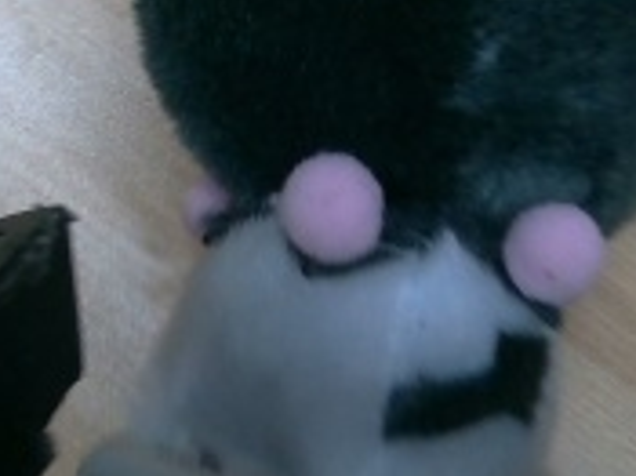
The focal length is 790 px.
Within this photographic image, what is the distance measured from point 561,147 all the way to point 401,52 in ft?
0.062

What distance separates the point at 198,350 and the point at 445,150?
0.031 m

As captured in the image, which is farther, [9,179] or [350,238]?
[9,179]

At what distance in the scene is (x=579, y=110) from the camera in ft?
0.254

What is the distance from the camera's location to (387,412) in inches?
3.17

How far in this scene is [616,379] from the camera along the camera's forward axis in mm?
134

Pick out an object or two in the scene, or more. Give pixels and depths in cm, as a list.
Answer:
- plush toy (427, 59): 7.5 cm

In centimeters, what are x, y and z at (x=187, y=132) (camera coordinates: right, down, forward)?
(-1.4, -1.1, 8.5)

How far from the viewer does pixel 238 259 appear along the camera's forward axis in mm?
75

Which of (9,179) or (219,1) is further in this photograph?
(9,179)

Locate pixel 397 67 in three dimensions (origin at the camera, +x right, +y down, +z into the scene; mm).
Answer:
(8, -16, 75)

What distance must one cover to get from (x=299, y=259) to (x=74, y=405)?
7.3 centimetres

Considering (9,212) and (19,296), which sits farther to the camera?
(9,212)

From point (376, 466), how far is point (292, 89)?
3.9 cm

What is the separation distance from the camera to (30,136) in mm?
126

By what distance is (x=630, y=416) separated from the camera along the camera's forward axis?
0.135 metres

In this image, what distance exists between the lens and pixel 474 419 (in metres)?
0.083

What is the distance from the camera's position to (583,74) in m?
0.076
